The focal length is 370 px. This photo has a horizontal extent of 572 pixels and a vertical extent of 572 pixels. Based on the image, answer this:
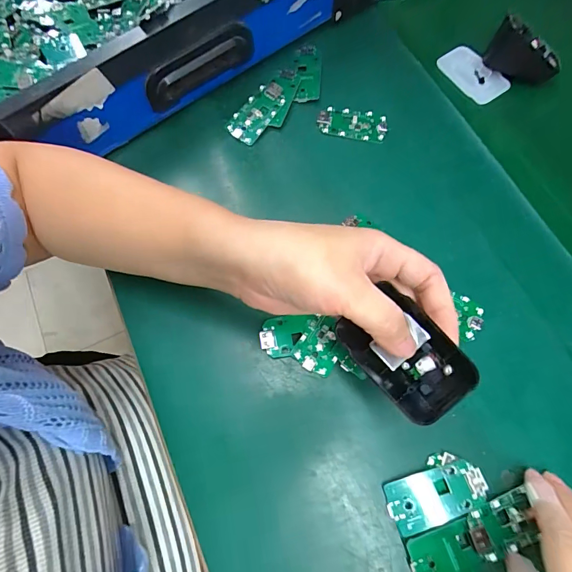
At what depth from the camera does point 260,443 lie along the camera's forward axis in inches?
10.37

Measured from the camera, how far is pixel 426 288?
21.0cm

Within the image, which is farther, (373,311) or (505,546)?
(505,546)

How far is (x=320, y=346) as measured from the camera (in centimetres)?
27.8

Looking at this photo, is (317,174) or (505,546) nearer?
(505,546)

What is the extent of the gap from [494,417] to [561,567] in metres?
0.094

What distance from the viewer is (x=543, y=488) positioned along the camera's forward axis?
22.6 cm

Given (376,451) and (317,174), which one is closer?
(376,451)

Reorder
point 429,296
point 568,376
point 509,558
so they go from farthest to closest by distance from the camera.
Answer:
point 568,376
point 509,558
point 429,296

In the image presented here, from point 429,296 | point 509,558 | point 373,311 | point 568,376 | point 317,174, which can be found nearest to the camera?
point 373,311

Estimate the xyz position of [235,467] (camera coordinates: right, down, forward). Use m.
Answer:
(-0.035, 0.127, 0.260)

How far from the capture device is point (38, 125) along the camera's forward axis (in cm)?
27.8

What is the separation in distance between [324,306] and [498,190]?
221mm

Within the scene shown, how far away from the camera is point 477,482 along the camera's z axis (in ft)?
0.795

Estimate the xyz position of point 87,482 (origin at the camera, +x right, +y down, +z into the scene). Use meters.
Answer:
(-0.122, 0.121, 0.230)

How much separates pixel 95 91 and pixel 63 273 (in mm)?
1017

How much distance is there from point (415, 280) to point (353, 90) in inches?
9.24

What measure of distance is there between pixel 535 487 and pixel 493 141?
4.249ft

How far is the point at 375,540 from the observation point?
0.241 metres

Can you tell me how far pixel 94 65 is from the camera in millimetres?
268

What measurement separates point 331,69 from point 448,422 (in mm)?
332

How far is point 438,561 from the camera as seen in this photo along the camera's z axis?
0.763ft

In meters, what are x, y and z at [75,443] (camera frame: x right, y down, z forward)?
(-0.124, 0.093, 0.220)
